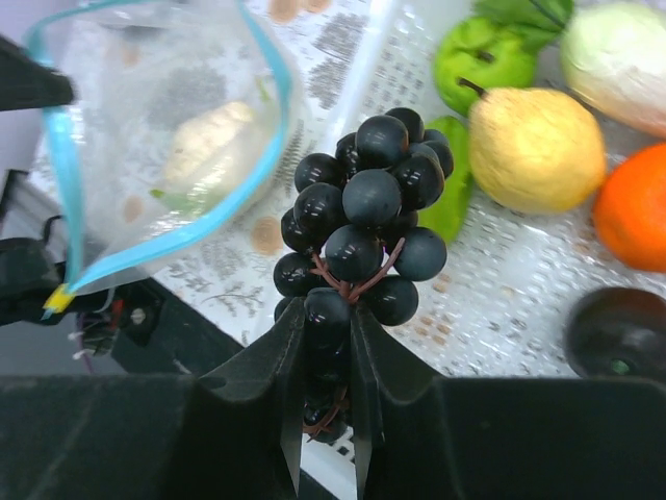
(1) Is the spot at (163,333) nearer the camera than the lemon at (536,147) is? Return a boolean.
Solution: False
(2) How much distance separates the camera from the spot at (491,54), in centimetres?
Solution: 25.0 cm
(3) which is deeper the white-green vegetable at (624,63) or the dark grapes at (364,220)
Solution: The white-green vegetable
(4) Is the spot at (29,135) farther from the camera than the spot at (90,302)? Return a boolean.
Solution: True
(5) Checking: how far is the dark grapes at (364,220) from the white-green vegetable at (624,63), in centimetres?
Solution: 19.1 cm
